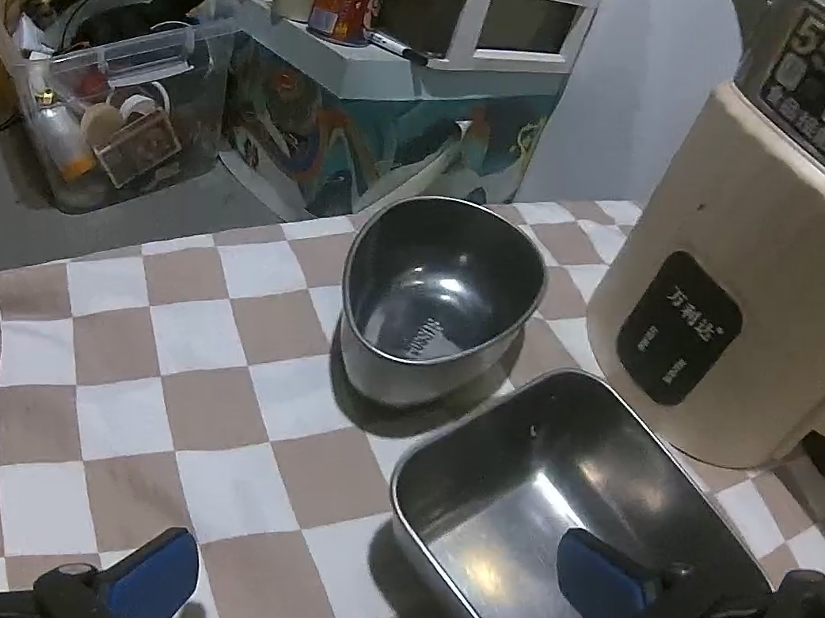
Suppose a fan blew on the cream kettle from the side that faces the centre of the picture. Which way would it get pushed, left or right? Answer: right
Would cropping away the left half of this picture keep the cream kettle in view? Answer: yes
